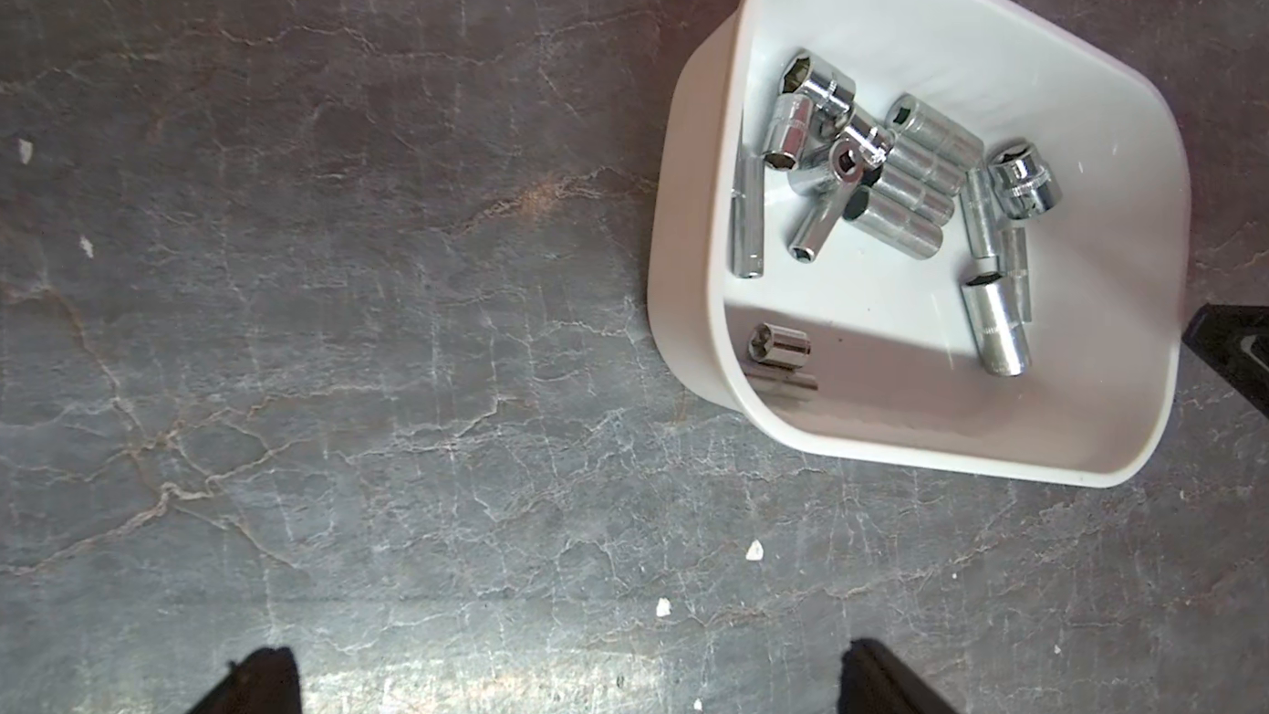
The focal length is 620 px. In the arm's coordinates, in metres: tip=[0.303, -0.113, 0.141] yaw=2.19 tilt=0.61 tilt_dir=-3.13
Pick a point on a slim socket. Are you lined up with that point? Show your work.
Slim socket: at (915, 121)
Spot straight below the gripper: (428, 485)
Error right in the picture ≈ 0.221 m
Error up in the picture ≈ 0.141 m
Picture right, in the arm's axes = (cos(yaw), sin(yaw)) = (cos(2.19), sin(2.19)) = (-0.580, 0.814)
Picture up, in the arm's axes = (-sin(yaw), cos(yaw)) = (-0.814, -0.580)
Move = error right × picture right + error up × picture up = 0.221 × (-0.580, 0.814) + 0.141 × (-0.814, -0.580) = (-0.243, 0.098) m
Target = tip + move = (0.303, -0.113) + (-0.243, 0.098) = (0.060, -0.015) m
Length of the move = √((-0.243)² + 0.098²) = 0.262 m
Lined up (within 0.02 m)? 0.262 ≥ 0.02, so no
